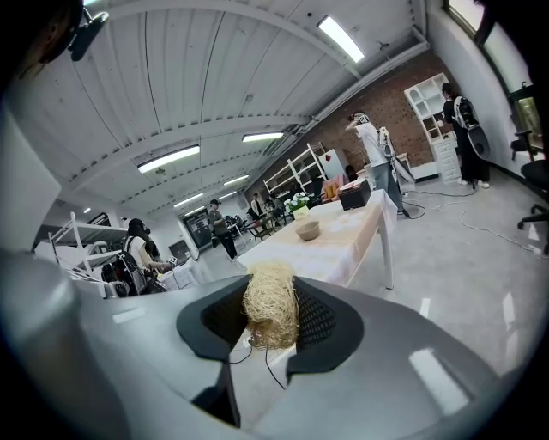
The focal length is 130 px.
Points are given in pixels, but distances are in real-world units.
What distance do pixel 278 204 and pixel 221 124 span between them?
278.6 centimetres

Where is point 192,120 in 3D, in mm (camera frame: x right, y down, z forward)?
(-1417, -1655, 1752)

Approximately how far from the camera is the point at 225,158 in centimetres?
370.6

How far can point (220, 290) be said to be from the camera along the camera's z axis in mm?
74

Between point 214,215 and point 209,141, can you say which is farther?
point 214,215

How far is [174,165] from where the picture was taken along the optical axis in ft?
8.630

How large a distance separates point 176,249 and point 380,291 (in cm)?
611.6

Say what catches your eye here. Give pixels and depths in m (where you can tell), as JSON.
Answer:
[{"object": "bowl", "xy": [308, 229]}, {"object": "straw-coloured fibre scrubber", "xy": [271, 305], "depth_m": 0.084}]

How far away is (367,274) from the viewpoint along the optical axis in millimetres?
1032

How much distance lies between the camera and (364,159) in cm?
278.3

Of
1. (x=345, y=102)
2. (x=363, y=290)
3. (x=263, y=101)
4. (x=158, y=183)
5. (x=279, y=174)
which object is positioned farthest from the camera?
(x=279, y=174)

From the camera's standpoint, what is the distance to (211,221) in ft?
10.448

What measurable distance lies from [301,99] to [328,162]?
170.0cm

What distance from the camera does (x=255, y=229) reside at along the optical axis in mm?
3031

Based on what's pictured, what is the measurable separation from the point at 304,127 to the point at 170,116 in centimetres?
336.8

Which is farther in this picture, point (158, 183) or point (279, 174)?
point (279, 174)

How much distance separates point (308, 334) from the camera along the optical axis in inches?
2.86

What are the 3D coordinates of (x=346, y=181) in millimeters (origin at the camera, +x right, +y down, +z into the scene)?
(1789, -833, 2917)
